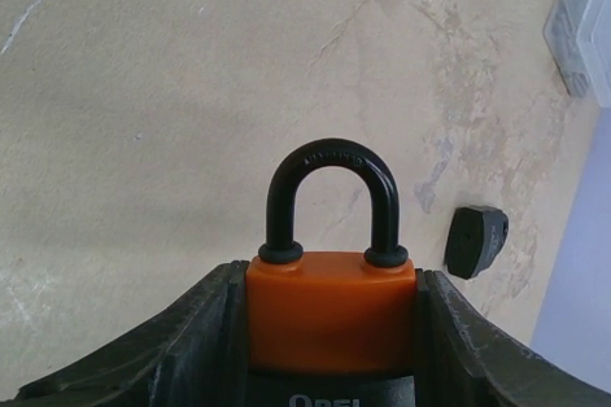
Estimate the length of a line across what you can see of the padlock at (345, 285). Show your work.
True span ≈ 3.9 cm
Opposite edges: (245, 285), (415, 286)
Span in pixels = √((415 - 245)² + (286 - 285)²) = 170 px
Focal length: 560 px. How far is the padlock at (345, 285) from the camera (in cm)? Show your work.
Distance = focal length × true span / span in pixels = 560 × 3.9 / 170 = 12.8 cm
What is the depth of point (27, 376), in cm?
21.2
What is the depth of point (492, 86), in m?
0.449
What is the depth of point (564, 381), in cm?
7.6
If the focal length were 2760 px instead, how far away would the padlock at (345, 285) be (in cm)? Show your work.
Distance = focal length × true span / span in pixels = 2760 × 3.9 / 170 = 63.3 cm
